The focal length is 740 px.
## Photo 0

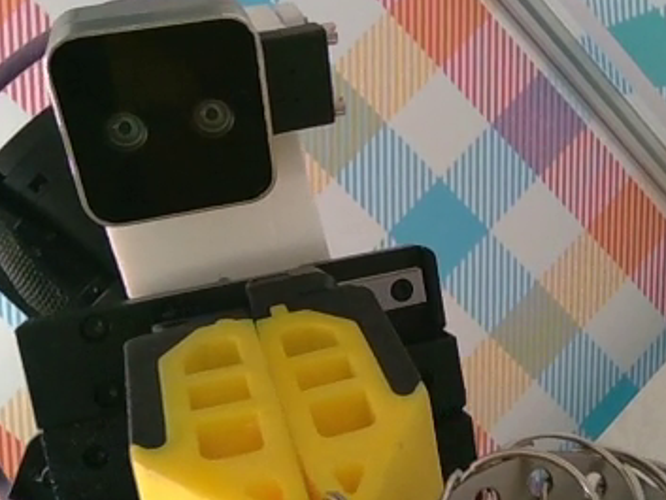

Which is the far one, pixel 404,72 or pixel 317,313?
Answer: pixel 404,72
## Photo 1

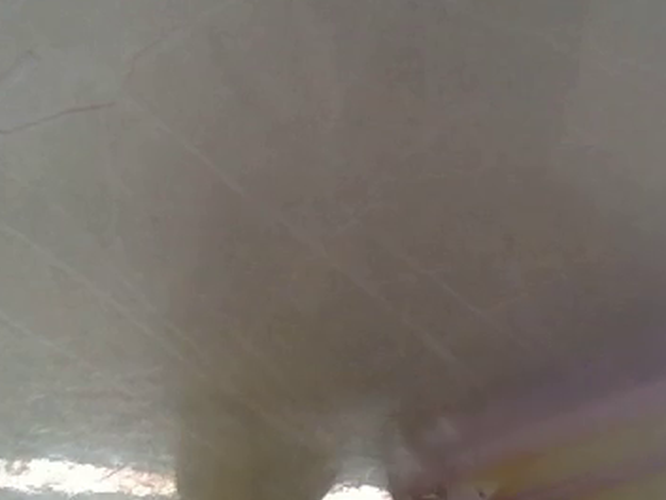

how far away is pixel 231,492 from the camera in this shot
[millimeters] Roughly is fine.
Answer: 96
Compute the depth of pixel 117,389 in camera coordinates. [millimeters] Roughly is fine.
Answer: 93
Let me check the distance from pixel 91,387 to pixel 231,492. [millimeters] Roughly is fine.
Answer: 22
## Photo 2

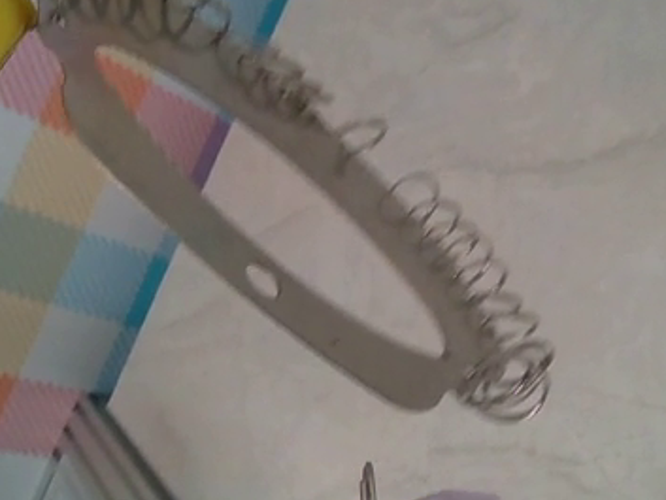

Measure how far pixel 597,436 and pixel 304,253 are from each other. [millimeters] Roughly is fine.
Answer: 304
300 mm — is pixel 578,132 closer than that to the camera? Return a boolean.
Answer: False
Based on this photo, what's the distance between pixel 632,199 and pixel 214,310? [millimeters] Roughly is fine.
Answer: 407
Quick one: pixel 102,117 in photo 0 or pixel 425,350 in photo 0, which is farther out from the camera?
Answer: pixel 425,350 in photo 0
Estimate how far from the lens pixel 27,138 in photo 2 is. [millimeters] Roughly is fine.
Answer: 735
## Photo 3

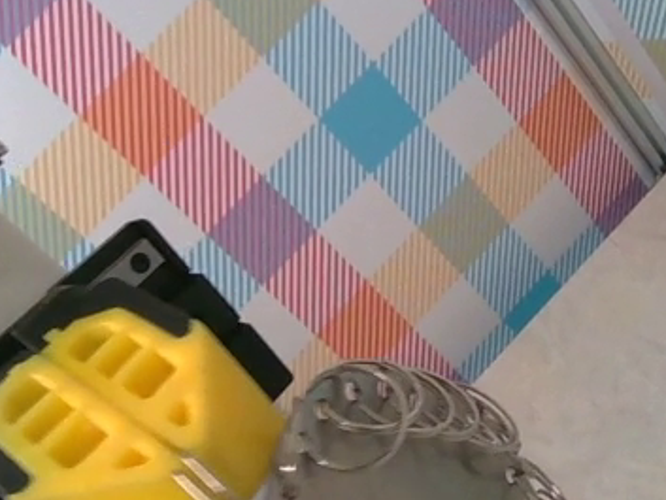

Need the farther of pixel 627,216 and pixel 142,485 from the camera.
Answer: pixel 627,216
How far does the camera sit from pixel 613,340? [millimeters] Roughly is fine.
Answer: 749
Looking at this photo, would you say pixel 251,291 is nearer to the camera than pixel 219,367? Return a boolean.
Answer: False
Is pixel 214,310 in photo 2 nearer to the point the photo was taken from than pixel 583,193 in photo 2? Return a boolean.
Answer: False
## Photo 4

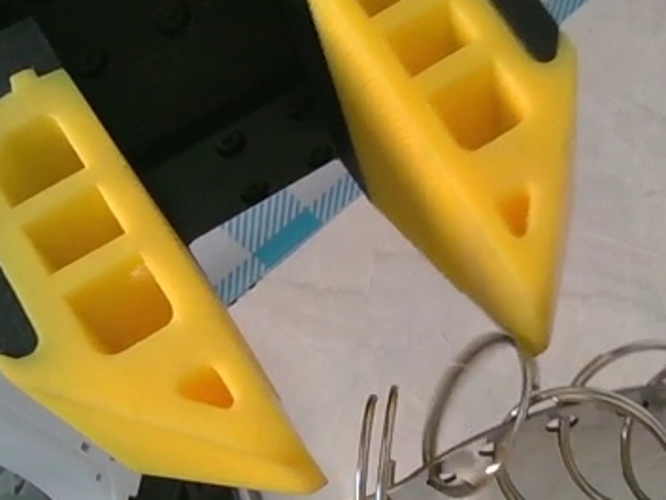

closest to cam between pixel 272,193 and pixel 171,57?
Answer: pixel 171,57
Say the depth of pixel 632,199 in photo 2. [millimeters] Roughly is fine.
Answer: 416
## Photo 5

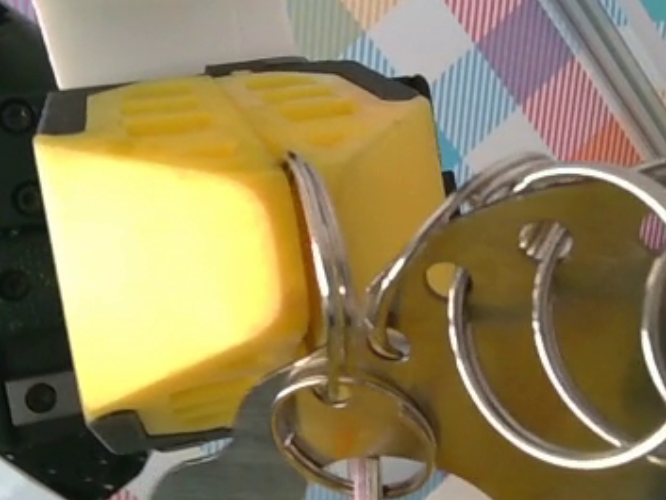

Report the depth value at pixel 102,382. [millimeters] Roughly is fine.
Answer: 85
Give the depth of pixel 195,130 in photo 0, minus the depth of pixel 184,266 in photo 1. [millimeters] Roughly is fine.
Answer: 72
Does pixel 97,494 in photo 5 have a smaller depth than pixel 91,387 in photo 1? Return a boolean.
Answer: False
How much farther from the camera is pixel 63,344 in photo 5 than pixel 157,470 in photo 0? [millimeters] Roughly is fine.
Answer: 29
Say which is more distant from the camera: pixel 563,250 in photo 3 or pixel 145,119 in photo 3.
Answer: pixel 563,250 in photo 3
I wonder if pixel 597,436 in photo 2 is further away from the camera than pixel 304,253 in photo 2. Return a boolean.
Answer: False
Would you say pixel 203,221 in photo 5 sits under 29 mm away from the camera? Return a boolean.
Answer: False
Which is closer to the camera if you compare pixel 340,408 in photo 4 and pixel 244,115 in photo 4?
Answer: pixel 244,115 in photo 4
